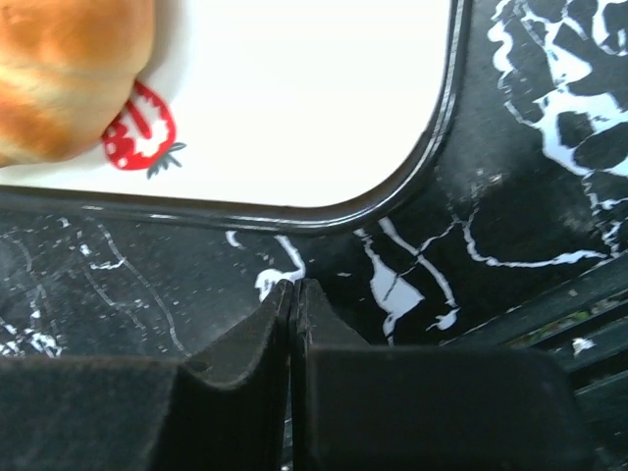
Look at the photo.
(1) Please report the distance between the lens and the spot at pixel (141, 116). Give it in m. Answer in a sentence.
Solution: The z-distance from the camera to the spot at pixel (141, 116) is 0.147 metres.
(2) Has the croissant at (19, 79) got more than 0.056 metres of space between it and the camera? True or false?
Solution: true
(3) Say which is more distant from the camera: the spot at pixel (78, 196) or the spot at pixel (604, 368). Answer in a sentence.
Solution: Of the spot at pixel (78, 196) and the spot at pixel (604, 368), the one with the larger depth is the spot at pixel (78, 196).
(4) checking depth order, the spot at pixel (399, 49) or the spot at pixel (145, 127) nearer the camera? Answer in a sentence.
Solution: In this photo, of the spot at pixel (399, 49) and the spot at pixel (145, 127), the one closer to the camera is the spot at pixel (399, 49).
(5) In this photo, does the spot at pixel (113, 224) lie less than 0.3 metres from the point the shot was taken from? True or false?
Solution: true
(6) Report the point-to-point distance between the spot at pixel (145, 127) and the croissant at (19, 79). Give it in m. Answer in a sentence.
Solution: Going straight from the spot at pixel (145, 127) to the croissant at (19, 79) covers 0.045 metres.
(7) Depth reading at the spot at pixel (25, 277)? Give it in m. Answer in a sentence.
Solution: The distance from the camera to the spot at pixel (25, 277) comes out to 0.182 metres.
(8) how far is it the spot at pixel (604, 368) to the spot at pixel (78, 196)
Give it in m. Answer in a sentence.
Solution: A string stretched from the spot at pixel (604, 368) to the spot at pixel (78, 196) would measure 0.195 metres.
